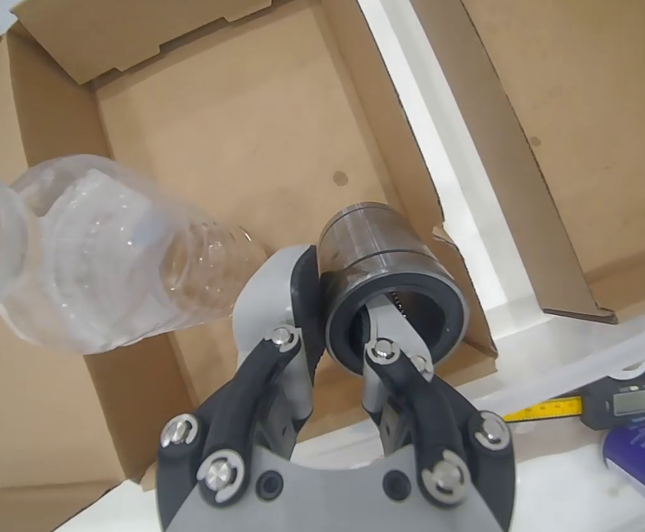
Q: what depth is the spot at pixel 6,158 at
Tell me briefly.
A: The depth is 19.1cm.
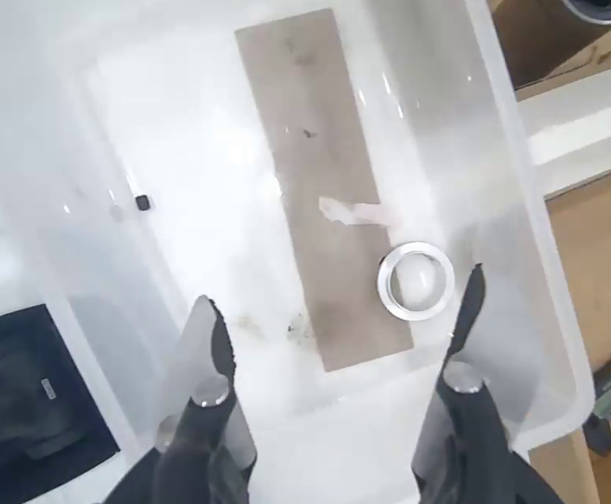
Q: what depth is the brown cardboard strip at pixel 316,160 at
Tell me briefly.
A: The depth is 24.0cm.
